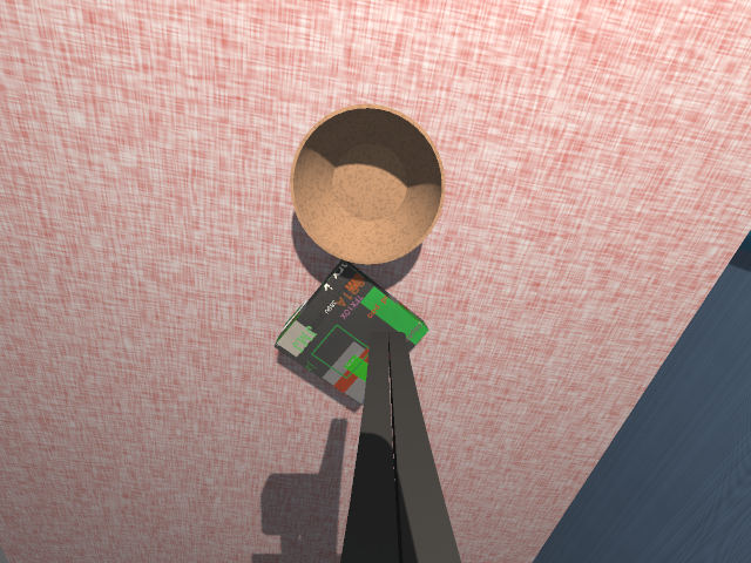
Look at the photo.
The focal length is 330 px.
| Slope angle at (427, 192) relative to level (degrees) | 63 |
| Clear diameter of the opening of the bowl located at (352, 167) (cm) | 11.3 |
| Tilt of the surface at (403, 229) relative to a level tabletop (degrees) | 62 |
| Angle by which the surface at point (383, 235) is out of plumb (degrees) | 30 |
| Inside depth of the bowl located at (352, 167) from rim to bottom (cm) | 4.6 |
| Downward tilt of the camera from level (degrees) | 66 |
